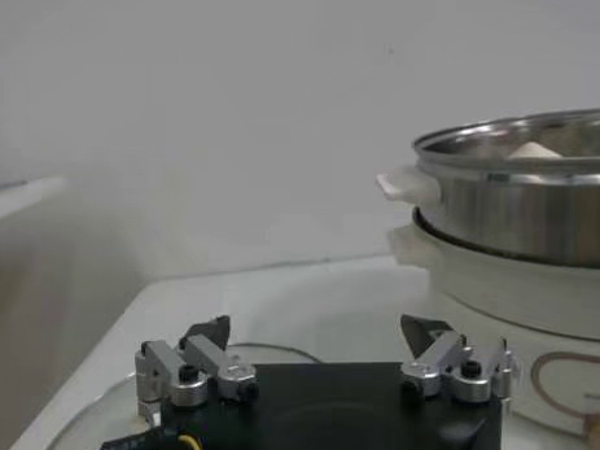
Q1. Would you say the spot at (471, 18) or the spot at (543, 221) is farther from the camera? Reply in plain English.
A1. The spot at (471, 18) is further away.

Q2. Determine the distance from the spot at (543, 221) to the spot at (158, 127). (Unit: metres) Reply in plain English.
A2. Estimated: 0.573 meters.

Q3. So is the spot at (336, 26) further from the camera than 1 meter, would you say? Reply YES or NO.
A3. NO

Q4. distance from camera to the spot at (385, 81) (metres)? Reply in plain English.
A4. It's roughly 0.650 meters from the lens.

